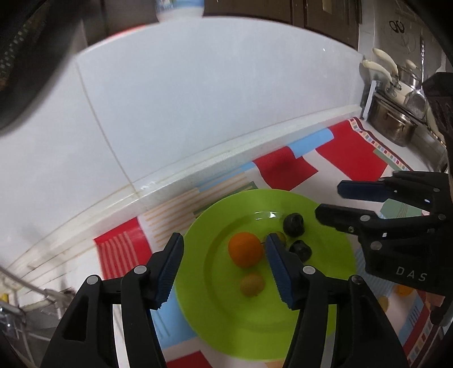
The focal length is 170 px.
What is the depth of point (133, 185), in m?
0.218
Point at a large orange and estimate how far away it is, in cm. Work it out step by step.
Position in the image: (246, 250)
Edge pixels: (230, 257), (260, 241)
Apparent span = √((260 - 230)² + (257 - 241)²) = 34 px
Physical span ≈ 3.5 cm
Depth = focal length × physical span / apparent span = 170 × 3.5 / 34 = 17.5 cm
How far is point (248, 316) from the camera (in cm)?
15.0
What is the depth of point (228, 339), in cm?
12.6
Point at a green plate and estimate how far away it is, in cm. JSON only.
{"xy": [255, 329], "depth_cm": 13.7}
